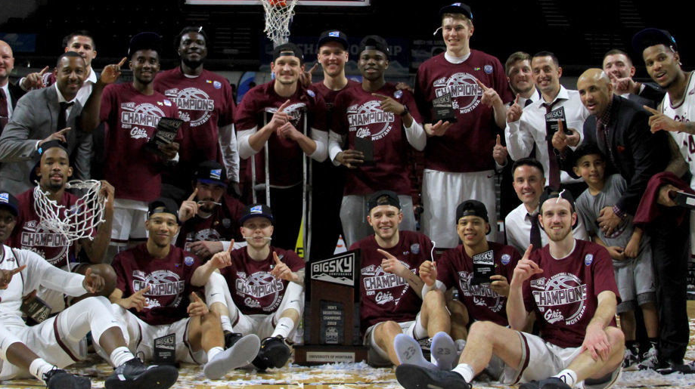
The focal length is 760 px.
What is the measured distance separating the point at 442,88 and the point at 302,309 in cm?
219

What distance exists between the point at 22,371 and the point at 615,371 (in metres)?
3.48

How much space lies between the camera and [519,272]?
4.53 m

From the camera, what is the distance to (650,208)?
529 cm

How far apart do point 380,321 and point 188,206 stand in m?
1.75

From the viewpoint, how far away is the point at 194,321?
522 cm

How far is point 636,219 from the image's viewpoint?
540 centimetres

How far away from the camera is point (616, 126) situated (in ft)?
18.5

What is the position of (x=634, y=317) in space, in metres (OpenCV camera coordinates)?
(2.10, 0.90, 5.70)

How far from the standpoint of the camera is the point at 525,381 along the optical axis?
15.4 ft

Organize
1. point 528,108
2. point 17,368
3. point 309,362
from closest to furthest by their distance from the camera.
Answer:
point 17,368 → point 309,362 → point 528,108

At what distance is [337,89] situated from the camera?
21.4ft

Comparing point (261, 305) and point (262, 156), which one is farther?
point (262, 156)

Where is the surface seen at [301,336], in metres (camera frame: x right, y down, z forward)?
(-0.36, 1.11, 5.94)

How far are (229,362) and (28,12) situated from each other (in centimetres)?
1883

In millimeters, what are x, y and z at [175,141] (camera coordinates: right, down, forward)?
(-1422, -436, 6159)

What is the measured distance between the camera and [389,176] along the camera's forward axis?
6.17 m

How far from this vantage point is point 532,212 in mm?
5791

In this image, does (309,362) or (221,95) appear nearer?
(309,362)

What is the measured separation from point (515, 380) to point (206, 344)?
78.9 inches

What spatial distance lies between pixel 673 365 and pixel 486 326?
1.70m

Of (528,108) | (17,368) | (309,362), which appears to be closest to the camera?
(17,368)
